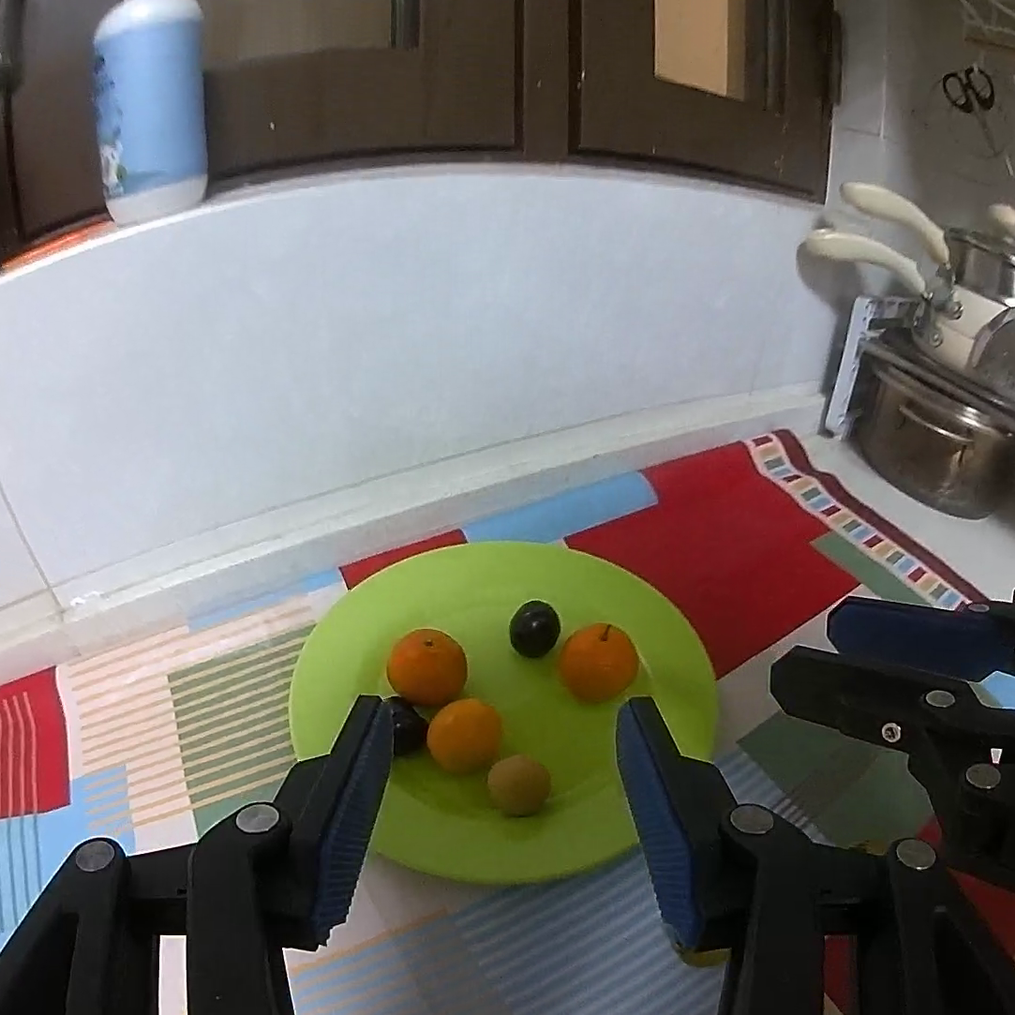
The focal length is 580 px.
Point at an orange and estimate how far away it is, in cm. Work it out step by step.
Position in the image: (425, 665)
Edge pixels: (386, 667), (467, 667)
Apparent size = 467 - 386 = 81 px
True size ~ 4.0 cm
Depth = focal length * true size / apparent size = 580 * 4.0 / 81 = 28.6 cm
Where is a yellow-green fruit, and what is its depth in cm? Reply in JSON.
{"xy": [518, 780], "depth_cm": 23.5}
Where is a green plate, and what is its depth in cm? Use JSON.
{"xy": [440, 827], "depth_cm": 23.0}
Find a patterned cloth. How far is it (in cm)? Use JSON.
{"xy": [455, 1012], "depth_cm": 17.5}
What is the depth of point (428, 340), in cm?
32.3
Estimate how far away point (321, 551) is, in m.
0.349
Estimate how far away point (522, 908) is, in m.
0.212
